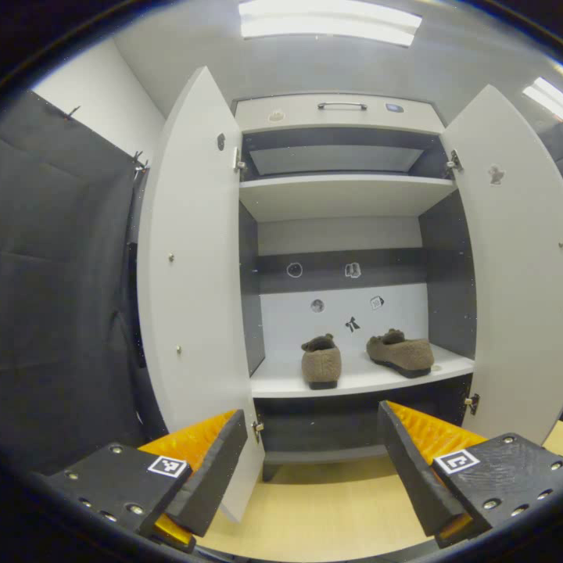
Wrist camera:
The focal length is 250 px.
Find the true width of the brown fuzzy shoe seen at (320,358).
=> My estimate is 7.1 centimeters.
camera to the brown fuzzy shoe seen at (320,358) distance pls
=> 43.8 centimeters or so.
